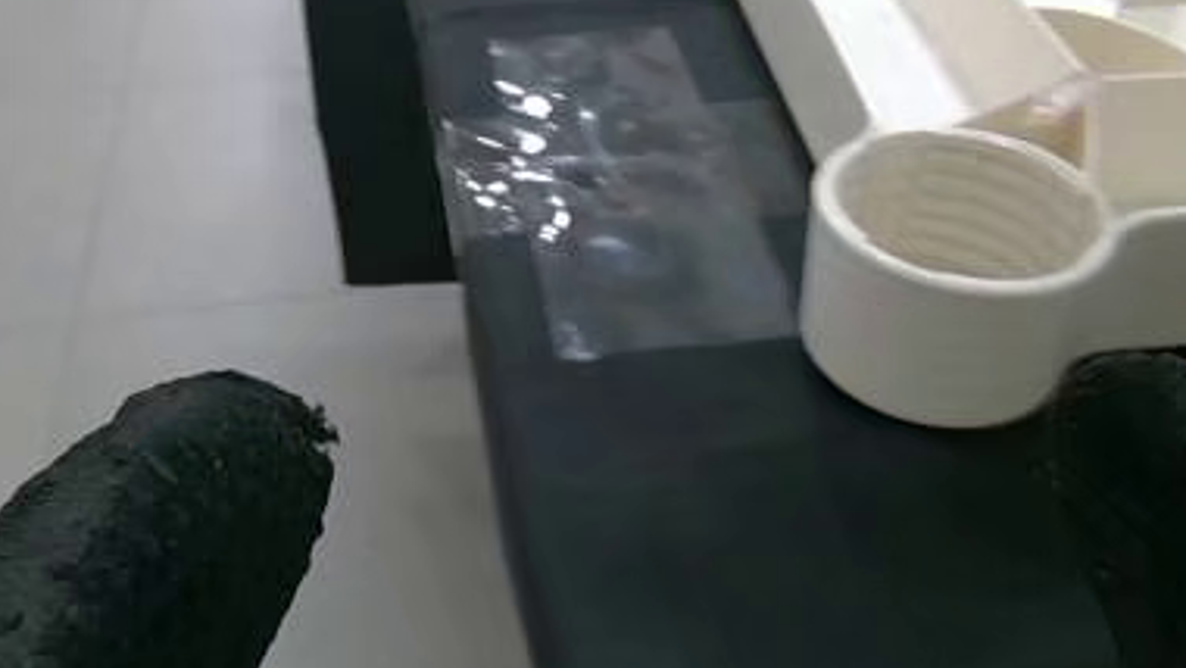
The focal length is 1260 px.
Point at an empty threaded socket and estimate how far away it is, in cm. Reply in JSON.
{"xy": [953, 210], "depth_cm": 25.9}
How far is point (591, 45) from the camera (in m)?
0.383
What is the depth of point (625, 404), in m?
0.254
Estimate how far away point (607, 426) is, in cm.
24.9
